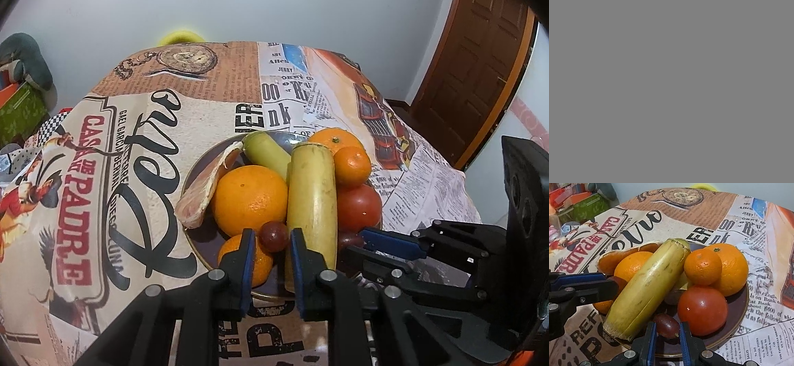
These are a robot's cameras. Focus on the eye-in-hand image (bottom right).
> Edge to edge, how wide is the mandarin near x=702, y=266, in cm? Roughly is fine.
3 centimeters
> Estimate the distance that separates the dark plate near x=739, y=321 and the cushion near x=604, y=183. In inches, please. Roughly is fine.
62 inches
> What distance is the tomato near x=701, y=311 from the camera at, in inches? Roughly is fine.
5 inches
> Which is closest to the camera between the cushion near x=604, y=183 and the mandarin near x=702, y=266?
the mandarin
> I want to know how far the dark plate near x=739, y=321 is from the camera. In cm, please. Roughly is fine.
13 centimeters
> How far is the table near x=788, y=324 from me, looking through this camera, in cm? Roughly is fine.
13 centimeters
